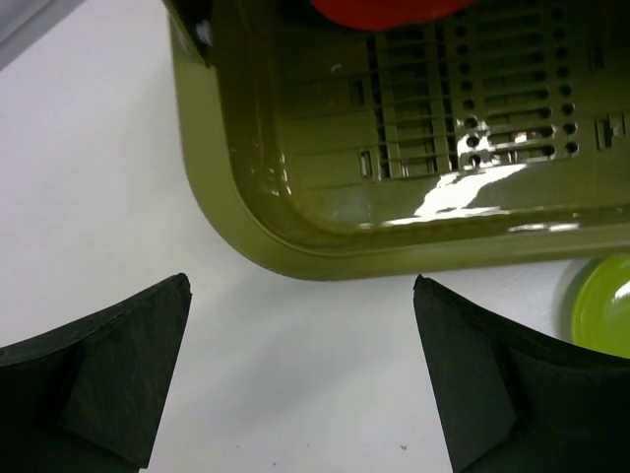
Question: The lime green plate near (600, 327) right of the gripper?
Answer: Yes.

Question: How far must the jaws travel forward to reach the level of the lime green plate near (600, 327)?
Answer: 2.6 inches along the approach axis.

